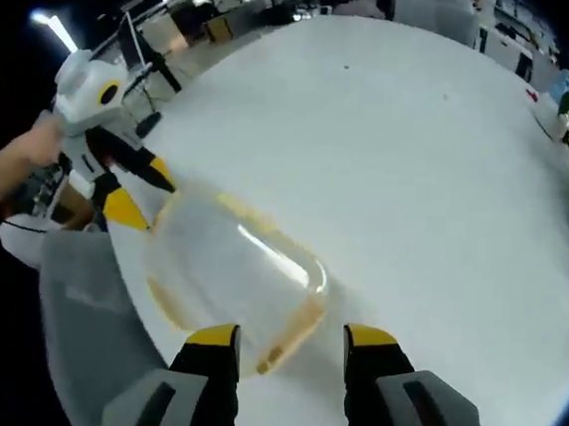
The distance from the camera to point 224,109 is 39.0 cm.
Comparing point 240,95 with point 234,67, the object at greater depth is point 234,67.
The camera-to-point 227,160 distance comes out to 31.1 cm.
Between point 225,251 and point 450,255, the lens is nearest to point 450,255.
